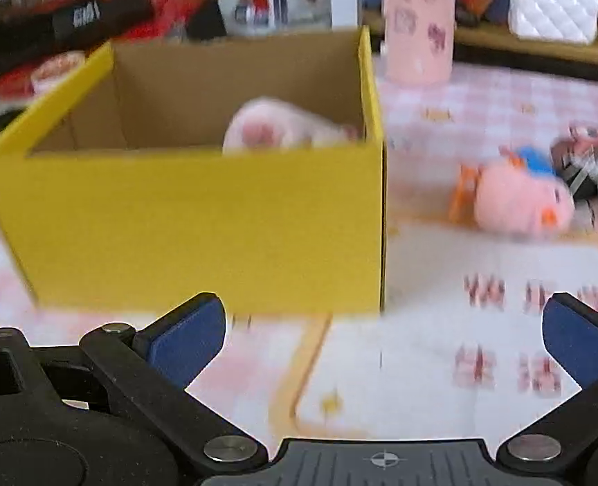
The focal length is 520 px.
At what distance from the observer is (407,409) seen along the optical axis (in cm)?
25.9

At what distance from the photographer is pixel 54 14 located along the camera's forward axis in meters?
0.685

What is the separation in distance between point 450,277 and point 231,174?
0.165 m

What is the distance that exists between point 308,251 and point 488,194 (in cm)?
14.6

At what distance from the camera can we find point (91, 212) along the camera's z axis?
0.902 feet

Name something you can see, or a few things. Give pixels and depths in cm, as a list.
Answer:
- open yellow cardboard box (191, 226): 27.5 cm

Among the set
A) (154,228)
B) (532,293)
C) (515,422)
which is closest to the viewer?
(515,422)

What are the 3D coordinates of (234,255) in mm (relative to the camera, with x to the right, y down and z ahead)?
(-36, 7, 286)

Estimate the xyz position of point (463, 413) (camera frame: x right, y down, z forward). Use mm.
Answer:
(83, 92, 252)

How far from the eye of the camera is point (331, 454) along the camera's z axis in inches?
2.36

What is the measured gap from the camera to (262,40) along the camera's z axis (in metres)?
0.413

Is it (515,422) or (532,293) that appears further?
(532,293)

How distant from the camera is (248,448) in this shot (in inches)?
2.45

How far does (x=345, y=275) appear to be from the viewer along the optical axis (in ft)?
0.954

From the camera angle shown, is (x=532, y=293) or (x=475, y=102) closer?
(x=532, y=293)

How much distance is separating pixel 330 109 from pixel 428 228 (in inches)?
5.60

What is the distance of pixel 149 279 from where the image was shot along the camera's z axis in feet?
0.996

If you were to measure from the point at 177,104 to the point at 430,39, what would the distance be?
30.2 centimetres
